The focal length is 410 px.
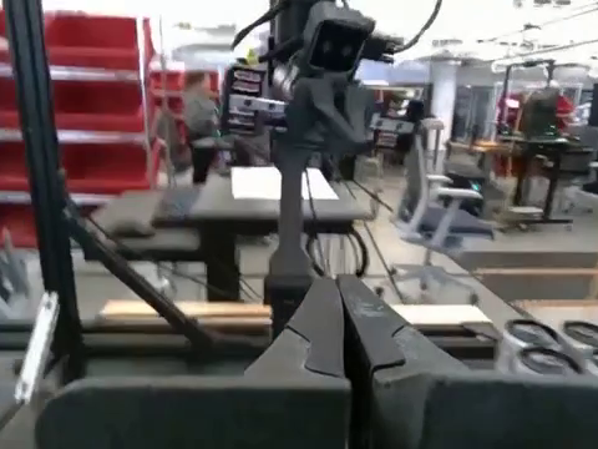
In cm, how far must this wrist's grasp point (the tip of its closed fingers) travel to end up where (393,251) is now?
326.7

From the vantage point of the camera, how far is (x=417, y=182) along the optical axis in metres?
2.477

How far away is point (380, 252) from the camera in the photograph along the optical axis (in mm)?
3229

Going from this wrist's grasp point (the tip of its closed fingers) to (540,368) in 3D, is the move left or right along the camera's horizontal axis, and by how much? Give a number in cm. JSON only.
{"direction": "right", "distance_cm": 22.8}

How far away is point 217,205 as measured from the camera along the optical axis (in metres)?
0.998

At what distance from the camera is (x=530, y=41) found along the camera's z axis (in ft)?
14.902

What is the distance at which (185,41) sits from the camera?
4596mm

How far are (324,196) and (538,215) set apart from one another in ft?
12.784

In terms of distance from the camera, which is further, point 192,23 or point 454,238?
point 192,23

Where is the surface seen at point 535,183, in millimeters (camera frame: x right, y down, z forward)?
(2514, -431, 4370)

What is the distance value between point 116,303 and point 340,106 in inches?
24.71

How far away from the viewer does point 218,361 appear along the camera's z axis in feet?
2.121

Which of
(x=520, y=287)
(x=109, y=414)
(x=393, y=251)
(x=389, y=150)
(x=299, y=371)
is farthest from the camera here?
(x=393, y=251)

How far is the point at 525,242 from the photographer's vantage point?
3.856m

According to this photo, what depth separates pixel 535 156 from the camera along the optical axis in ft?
13.689

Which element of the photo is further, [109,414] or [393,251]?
[393,251]

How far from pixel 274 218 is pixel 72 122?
1.657 meters

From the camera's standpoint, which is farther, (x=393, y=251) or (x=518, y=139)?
(x=518, y=139)

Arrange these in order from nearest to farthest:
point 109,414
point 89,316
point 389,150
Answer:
point 109,414 → point 389,150 → point 89,316

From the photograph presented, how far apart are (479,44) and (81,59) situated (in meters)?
4.323

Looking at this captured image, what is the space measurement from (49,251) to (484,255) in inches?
138.00

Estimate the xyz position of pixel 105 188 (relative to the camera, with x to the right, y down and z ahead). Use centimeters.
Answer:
(-104.0, -19.1, 214.8)

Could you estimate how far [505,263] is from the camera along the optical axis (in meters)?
3.331

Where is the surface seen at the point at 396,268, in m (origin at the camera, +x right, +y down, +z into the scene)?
(0.702, 0.318, 2.941)

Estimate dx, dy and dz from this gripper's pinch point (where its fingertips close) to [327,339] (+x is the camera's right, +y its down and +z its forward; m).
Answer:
(-0.002, 0.002, -0.034)

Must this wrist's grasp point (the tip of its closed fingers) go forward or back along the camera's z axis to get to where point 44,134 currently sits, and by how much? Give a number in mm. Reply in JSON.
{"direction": "forward", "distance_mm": 425}

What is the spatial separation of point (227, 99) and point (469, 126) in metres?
5.185
